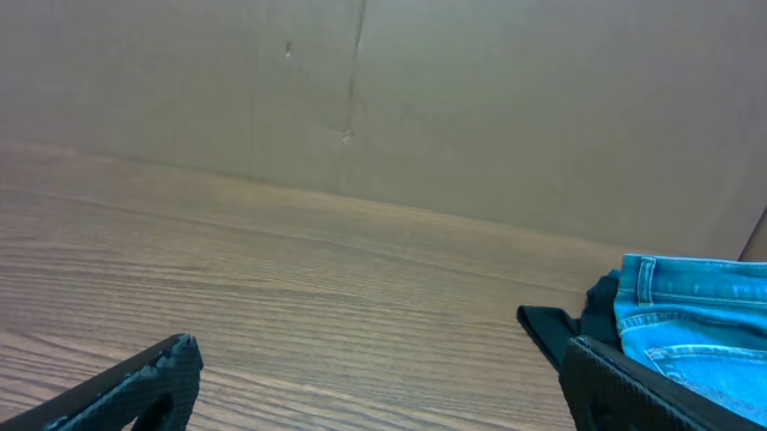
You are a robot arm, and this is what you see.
the jeans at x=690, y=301 left or right of hand ... Right
fingertips to the dark garment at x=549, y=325 ... 14.2 in
the waistband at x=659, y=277 left-right relation to gripper ... Right
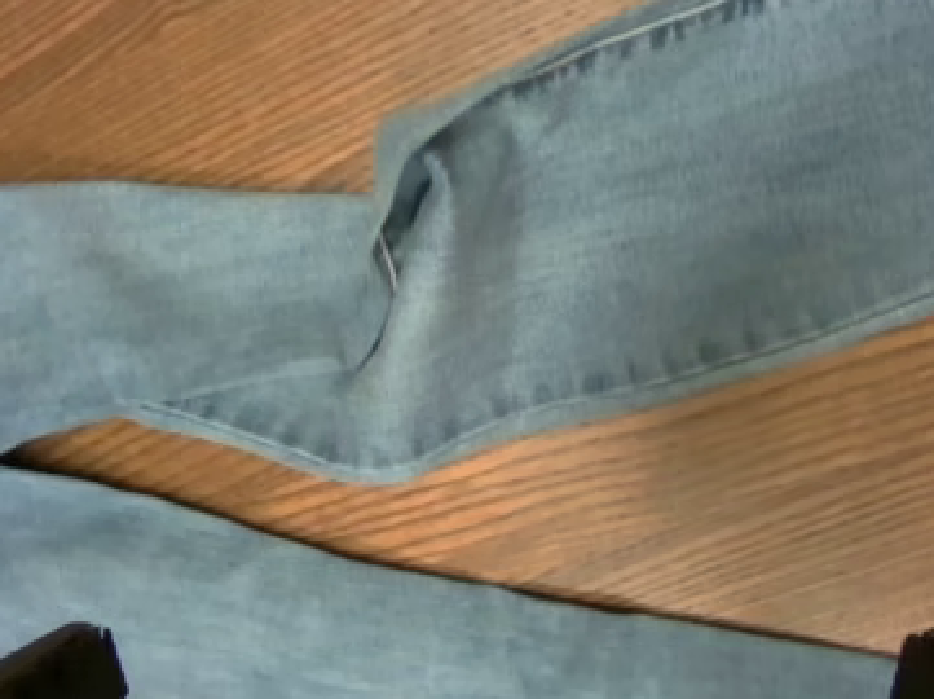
the paler denim left or right of hand ... Right
